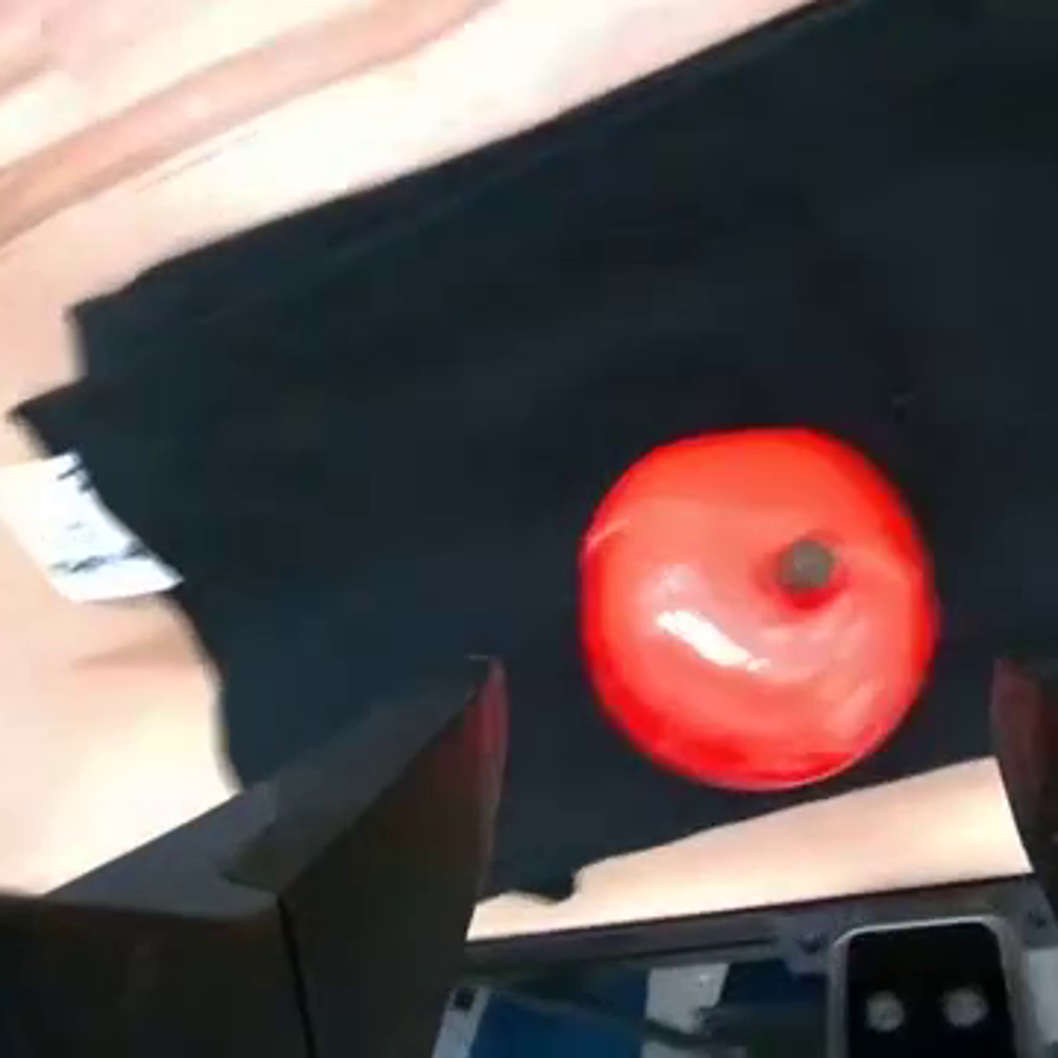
i wonder if the red round toy fruit is wider than 1 in
Reply YES or NO.
Answer:
YES
